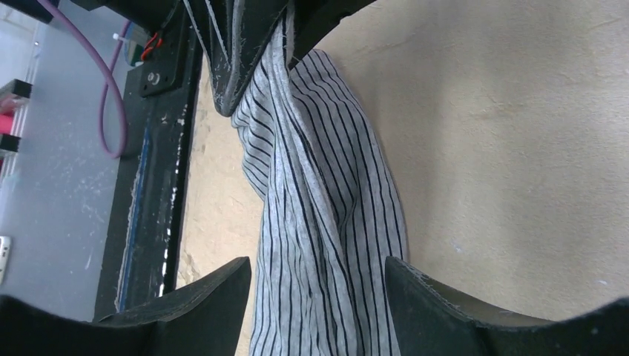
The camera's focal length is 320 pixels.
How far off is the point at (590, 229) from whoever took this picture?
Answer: 14.0 centimetres
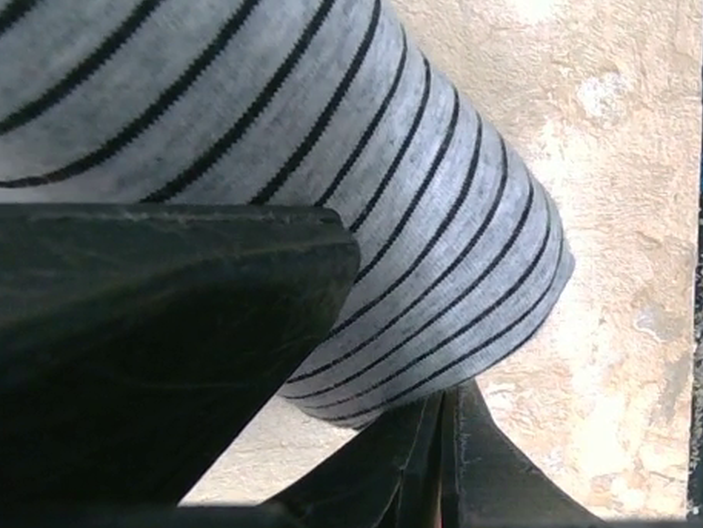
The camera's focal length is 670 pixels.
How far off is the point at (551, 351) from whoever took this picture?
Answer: 15.4 centimetres
